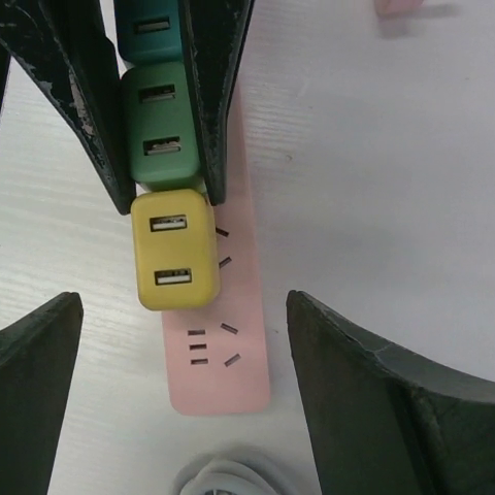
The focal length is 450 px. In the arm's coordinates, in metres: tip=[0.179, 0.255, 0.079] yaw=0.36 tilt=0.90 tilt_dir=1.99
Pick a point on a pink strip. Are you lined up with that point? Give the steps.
Pink strip: at (220, 386)
Spot straight below the gripper: (181, 299)
Offset right in the picture ~ 0.013 m
Offset up in the picture ~ -0.043 m
Picture right, in the arm's axes = (cos(yaw), sin(yaw)) = (cos(0.36), sin(0.36)) = (0.936, 0.352)
Picture up, in the arm's axes = (-sin(yaw), cos(yaw)) = (-0.352, 0.936)
Move = offset right * picture right + offset up * picture up = 0.013 * (0.936, 0.352) + (-0.043) * (-0.352, 0.936) = (0.027, -0.036) m
Goal = tip + move = (0.179, 0.255) + (0.027, -0.036) = (0.206, 0.219) m
Length of the move = sqrt(0.027**2 + (-0.036)**2) = 0.045 m
Lined up (within 0.02 m)? 0.045 >= 0.02, so no
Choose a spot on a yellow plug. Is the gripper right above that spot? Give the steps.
Yellow plug: at (171, 213)
Spot straight below the gripper: (181, 299)
Offset right in the picture ~ -0.003 m
Offset up in the picture ~ 0.028 m
Picture right, in the arm's axes = (cos(yaw), sin(yaw)) = (cos(0.36), sin(0.36)) = (0.936, 0.352)
Picture up, in the arm's axes = (-sin(yaw), cos(yaw)) = (-0.352, 0.936)
Move = offset right * picture right + offset up * picture up = -0.003 * (0.936, 0.352) + 0.028 * (-0.352, 0.936) = (-0.013, 0.025) m
Goal = tip + move = (0.179, 0.255) + (-0.013, 0.025) = (0.166, 0.280) m
Length of the move = sqrt((-0.013)**2 + 0.025**2) = 0.028 m
Lined up (within 0.02 m)? 0.028 >= 0.02, so no
